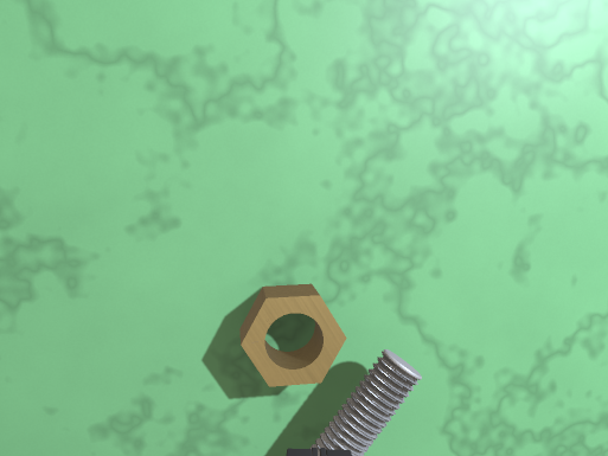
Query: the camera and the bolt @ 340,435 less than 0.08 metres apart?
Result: no
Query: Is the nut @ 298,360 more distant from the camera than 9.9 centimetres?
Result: yes
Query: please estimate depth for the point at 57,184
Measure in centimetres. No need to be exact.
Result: The depth is 20 centimetres.
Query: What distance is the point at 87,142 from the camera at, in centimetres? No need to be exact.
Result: That's 20 centimetres.
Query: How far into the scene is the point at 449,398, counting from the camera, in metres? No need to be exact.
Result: Roughly 0.24 metres from the viewpoint.
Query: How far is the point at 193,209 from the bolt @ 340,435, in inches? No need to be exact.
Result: Roughly 4 inches in a straight line.
